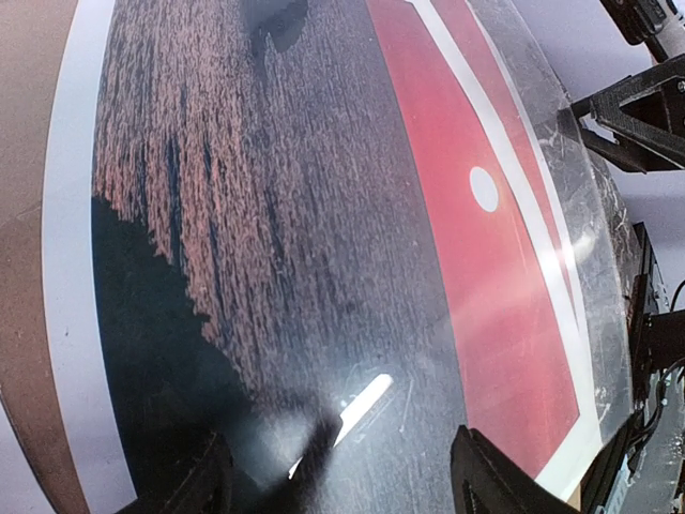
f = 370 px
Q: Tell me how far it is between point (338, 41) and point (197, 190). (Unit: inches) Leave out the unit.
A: 4.2
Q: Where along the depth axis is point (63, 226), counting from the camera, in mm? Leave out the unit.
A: 87
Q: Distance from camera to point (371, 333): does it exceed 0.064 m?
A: Yep.
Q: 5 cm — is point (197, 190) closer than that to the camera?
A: Nope.
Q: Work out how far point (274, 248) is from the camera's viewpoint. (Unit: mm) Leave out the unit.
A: 119
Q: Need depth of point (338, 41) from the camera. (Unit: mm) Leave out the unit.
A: 158
